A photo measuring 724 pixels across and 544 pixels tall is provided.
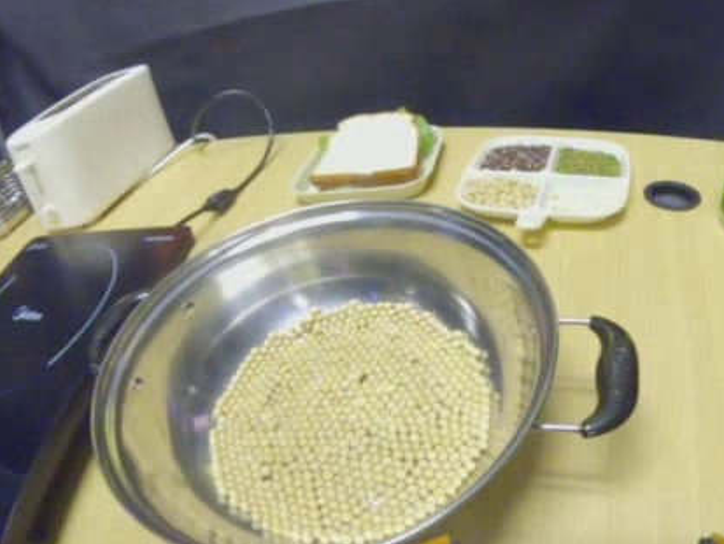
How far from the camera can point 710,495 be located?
227 mm

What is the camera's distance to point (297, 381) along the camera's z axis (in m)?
0.383

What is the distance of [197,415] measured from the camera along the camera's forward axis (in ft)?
1.176

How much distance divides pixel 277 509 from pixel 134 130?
654 mm

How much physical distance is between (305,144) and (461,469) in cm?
56.4

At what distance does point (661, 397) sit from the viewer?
0.291 meters

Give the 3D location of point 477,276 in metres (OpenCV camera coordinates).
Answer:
(0.074, 0.003, 0.356)

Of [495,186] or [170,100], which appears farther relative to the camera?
[170,100]

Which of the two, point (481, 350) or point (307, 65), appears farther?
point (307, 65)

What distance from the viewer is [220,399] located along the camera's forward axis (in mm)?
377

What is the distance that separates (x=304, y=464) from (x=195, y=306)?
14.6 centimetres

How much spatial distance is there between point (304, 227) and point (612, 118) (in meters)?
0.518

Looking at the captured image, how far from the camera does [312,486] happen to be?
1.019ft

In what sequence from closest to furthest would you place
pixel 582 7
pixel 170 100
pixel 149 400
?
pixel 149 400 → pixel 582 7 → pixel 170 100

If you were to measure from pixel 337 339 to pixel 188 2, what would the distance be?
74.1 centimetres

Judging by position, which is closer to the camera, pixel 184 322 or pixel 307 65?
pixel 184 322

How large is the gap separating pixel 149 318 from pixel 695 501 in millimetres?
356

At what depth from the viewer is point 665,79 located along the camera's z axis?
636 mm

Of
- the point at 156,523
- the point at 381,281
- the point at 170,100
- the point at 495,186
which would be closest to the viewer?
the point at 156,523

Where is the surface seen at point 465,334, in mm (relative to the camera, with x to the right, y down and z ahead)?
(68, 47, 369)

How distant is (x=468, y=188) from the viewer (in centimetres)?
52.7

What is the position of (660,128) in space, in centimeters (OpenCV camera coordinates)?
(39.3, -23.8, 68.2)

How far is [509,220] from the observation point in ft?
1.605
